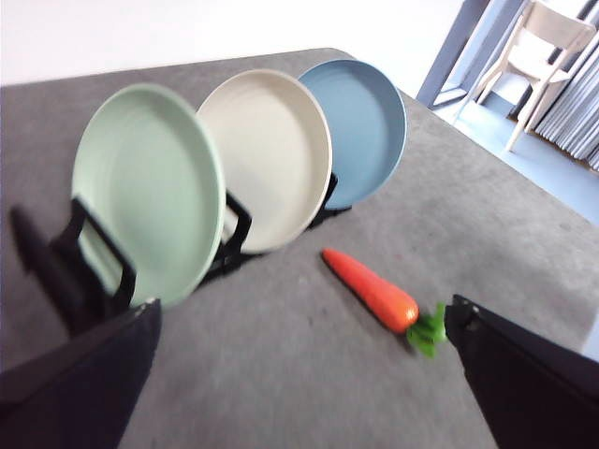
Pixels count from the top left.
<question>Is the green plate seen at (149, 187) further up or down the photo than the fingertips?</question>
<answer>Up</answer>
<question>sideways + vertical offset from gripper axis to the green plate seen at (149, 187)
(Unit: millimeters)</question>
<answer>Left: 154 millimeters / down: 40 millimeters</answer>
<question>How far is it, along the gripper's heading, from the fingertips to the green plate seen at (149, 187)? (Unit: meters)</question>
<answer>0.289 meters</answer>
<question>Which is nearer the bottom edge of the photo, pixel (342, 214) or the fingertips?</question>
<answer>The fingertips</answer>
